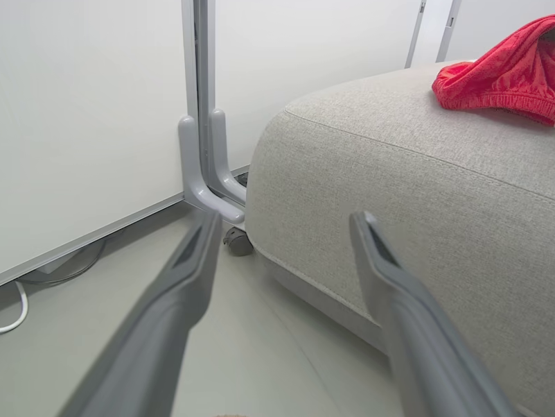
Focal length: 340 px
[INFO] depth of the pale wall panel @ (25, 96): 17.9 inches
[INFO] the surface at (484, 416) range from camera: 1.9 inches
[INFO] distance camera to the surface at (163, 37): 22.5 inches
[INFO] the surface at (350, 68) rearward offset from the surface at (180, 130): 16.0 inches
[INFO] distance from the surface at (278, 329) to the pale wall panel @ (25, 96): 19.7 inches
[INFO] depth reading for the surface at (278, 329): 22.3 inches
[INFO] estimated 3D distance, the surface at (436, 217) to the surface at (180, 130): 20.4 inches
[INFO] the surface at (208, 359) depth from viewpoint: 20.3 inches
